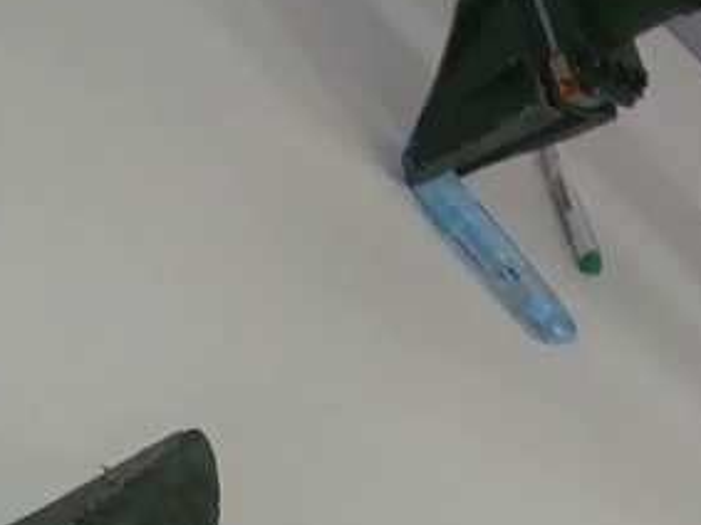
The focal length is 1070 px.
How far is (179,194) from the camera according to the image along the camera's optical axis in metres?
0.405

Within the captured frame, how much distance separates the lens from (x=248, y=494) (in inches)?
12.66

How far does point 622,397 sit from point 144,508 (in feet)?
1.126

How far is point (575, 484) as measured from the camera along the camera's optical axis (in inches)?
15.27

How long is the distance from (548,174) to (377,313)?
18.0 centimetres

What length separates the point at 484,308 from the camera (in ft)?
1.442

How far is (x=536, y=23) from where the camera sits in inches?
16.47

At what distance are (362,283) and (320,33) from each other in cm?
17.3

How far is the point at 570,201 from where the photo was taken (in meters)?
0.522

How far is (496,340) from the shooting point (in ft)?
1.405

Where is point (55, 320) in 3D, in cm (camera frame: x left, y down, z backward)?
(8.6, 1.8, -33.8)

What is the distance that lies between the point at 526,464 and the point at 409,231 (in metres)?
0.119

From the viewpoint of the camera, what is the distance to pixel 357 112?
502 mm

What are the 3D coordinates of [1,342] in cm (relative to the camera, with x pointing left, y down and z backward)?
(9.7, 2.4, -32.4)

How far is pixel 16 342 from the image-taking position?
326 mm

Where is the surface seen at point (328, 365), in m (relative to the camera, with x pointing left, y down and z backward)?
(0.006, 0.036, -0.375)
